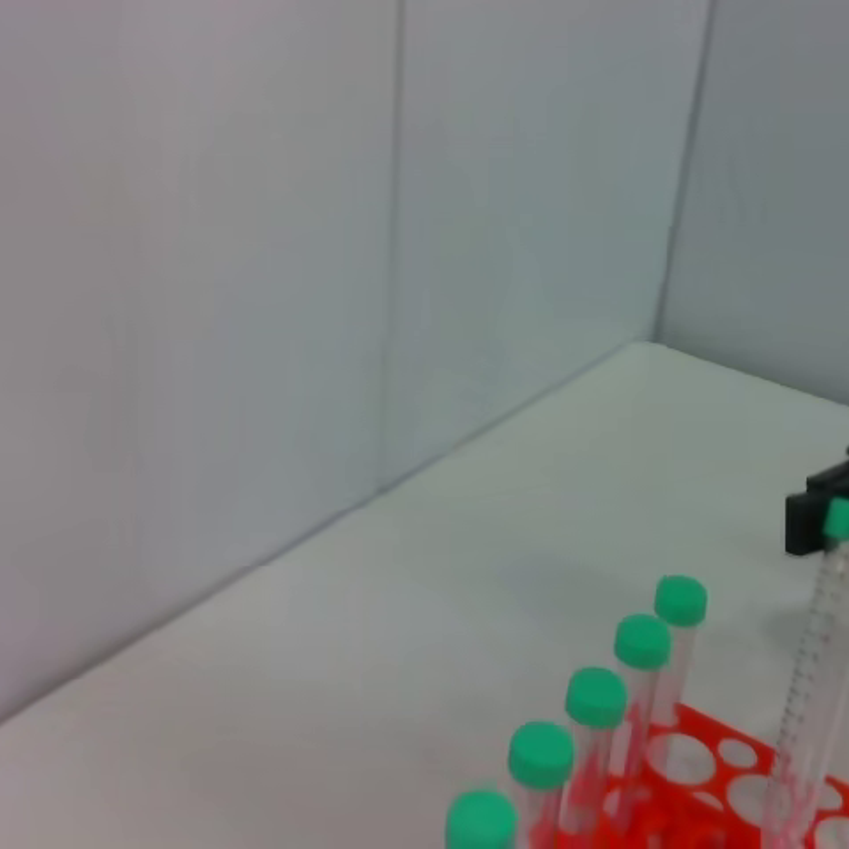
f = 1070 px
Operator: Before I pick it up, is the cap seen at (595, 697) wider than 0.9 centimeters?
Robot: Yep
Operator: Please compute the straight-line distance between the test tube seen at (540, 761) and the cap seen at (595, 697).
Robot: They're about 3.5 centimeters apart.
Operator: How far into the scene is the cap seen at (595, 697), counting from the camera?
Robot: 37.0 centimeters or so.
